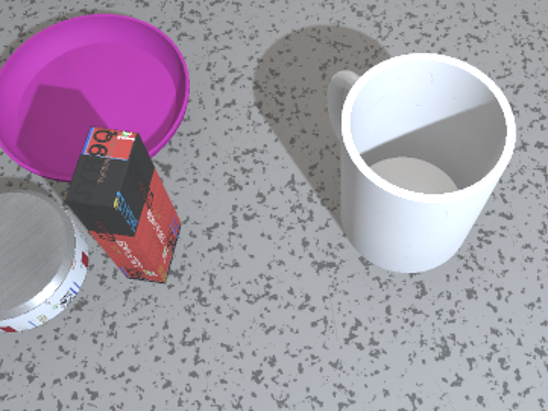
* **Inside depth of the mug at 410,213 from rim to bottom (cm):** 10.9 cm
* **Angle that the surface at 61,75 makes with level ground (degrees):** 0°
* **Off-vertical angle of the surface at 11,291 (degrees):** 90°
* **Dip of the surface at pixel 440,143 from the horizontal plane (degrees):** 89°
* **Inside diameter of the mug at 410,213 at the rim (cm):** 8.2 cm
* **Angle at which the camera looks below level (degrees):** 65°
